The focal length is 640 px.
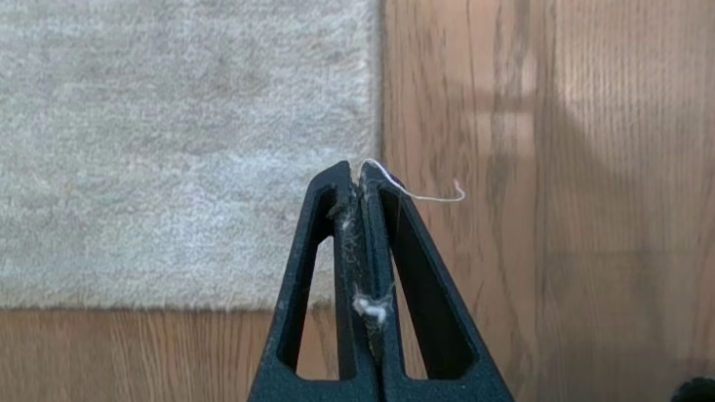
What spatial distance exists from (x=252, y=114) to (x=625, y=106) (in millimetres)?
308

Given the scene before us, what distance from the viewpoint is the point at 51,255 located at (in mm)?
524

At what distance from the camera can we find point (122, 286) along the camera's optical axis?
525 millimetres

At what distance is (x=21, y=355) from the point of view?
1.796 feet

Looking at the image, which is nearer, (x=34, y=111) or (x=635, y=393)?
(x=34, y=111)

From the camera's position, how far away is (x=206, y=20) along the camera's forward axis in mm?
506

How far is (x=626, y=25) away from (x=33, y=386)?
23.65 inches

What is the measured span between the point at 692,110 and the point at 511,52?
157mm

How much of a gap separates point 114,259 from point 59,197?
7.0cm

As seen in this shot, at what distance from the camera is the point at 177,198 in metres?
0.52

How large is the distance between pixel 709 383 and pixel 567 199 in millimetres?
183

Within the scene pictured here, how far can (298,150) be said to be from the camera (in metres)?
0.52

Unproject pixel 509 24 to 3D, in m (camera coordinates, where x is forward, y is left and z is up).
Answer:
(0.531, -0.122, 0.142)

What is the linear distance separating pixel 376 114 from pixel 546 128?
0.14 m

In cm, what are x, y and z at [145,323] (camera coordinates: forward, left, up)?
(54.9, 18.9, -11.0)

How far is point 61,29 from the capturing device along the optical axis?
500 millimetres

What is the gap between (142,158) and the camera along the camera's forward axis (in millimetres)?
518

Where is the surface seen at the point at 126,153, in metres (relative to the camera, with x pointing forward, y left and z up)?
(0.517, 0.194, 0.039)

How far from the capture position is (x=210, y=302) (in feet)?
1.71
